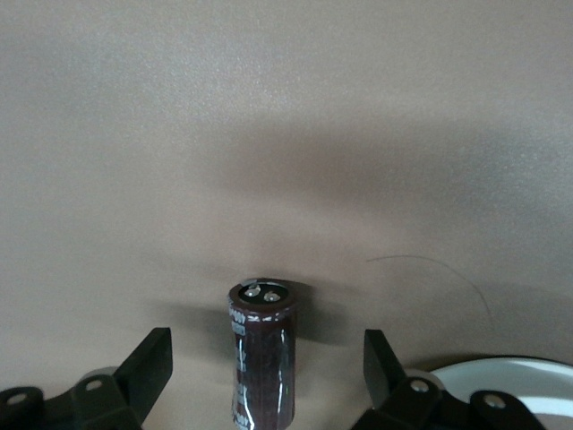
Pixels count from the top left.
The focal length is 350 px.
claw alignment to the electrolytic capacitor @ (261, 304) (cm; use signs: + is left and down) ... [+0, -3]
